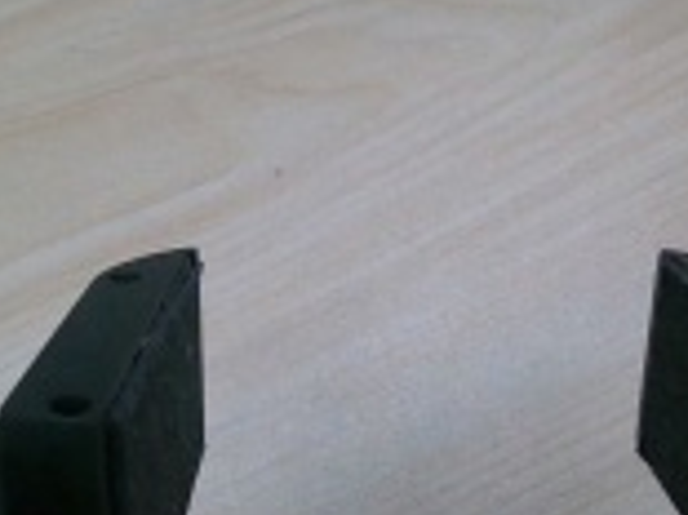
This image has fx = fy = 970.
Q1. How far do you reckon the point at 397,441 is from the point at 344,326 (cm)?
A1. Best guess: 2.2 centimetres.

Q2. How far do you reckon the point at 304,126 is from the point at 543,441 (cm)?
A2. Best guess: 7.4 centimetres.

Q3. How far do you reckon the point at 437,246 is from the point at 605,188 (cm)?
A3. Best guess: 3.2 centimetres.

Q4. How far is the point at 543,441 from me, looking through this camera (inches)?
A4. The camera is 5.7 inches from the point at 543,441.

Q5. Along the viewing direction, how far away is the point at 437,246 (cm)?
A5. Depth: 16.5 centimetres.

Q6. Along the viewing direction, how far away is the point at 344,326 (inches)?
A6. 6.2 inches.

